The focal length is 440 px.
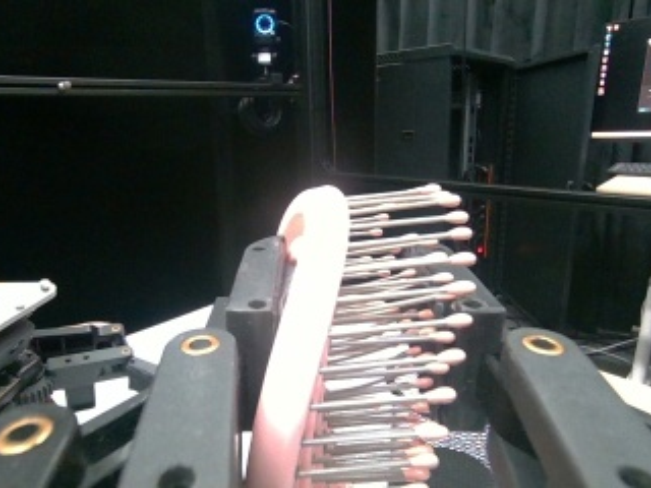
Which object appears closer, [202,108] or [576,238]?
[202,108]

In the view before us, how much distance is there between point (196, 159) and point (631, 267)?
1.67 meters

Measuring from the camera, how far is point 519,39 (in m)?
1.93

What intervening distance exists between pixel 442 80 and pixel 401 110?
0.17m

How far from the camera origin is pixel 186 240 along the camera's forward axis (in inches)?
53.65

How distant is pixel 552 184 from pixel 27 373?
5.608 feet

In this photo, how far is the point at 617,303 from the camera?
1.82 metres

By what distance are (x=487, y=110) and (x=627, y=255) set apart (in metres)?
0.80

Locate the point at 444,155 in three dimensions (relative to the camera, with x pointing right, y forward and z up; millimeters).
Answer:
(417, 1577, 312)

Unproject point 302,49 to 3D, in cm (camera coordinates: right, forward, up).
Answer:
(-7.8, 144.4, 63.7)

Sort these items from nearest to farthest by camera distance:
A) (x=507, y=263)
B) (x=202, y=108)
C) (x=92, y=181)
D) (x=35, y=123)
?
(x=35, y=123) → (x=92, y=181) → (x=202, y=108) → (x=507, y=263)

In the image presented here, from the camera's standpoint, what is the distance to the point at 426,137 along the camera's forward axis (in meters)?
1.59

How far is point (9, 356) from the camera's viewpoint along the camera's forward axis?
0.23 meters

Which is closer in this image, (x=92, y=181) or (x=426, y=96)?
(x=92, y=181)

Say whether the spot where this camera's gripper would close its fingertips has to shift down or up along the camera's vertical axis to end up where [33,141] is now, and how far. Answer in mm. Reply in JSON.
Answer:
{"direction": "up", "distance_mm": 253}

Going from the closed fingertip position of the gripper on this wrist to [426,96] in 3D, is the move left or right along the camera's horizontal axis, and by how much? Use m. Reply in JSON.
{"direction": "right", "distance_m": 0.344}

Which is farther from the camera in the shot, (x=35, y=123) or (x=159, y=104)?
(x=159, y=104)

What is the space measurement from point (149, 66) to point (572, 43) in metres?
1.64

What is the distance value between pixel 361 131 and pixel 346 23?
1.115 feet

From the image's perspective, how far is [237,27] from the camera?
1.34 m

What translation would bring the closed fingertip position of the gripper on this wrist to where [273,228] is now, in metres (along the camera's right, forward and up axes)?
(-0.191, 1.470, 0.061)

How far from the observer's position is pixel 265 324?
0.08 metres

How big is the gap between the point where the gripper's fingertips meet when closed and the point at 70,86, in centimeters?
112.4

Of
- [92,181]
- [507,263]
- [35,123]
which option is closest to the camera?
[35,123]

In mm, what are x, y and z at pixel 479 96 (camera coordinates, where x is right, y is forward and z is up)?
(655, 1917, 632)

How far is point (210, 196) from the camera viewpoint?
1.40 meters

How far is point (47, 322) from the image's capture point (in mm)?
1124
